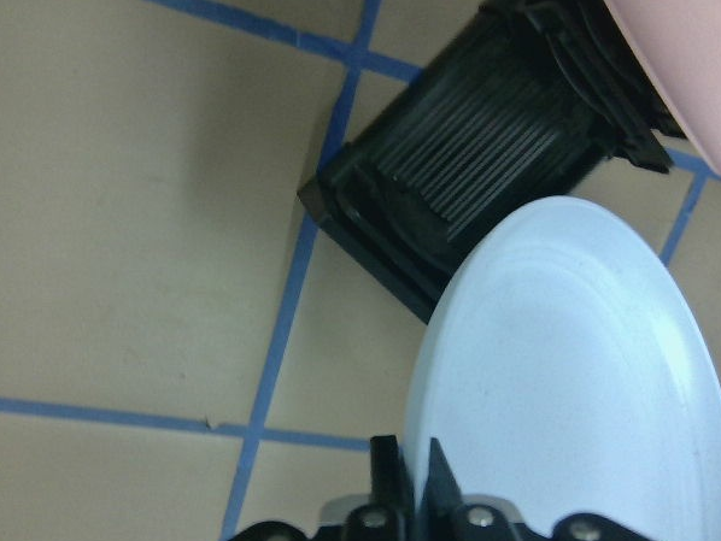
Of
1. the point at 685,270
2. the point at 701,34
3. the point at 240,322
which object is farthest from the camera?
the point at 685,270

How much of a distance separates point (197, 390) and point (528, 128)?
245 mm

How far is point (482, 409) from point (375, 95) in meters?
0.18

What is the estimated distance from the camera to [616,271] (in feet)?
0.74

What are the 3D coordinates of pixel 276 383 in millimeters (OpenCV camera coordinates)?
(-52, 70, 346)

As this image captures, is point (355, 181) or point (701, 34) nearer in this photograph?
point (701, 34)

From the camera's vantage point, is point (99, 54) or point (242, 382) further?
point (242, 382)

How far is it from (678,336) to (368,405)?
0.19 metres

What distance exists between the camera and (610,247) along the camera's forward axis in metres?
0.22

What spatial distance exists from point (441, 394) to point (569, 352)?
0.07 metres

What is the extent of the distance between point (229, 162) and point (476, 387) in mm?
180

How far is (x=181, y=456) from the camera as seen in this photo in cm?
34.7

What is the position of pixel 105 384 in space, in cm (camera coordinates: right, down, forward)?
(-14.6, 6.6, 32.2)

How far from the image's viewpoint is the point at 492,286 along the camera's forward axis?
198 millimetres

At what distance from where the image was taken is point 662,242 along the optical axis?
376mm

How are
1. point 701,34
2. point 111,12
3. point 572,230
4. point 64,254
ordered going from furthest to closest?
point 64,254
point 111,12
point 572,230
point 701,34

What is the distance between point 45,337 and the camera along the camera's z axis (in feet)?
1.00

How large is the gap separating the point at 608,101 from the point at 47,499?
0.38 m

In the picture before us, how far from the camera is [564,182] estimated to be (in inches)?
12.90

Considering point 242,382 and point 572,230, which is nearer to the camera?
point 572,230

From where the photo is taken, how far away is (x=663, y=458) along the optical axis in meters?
0.24

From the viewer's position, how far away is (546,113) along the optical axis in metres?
0.31

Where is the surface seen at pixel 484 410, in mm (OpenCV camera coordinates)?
(42, 48, 191)
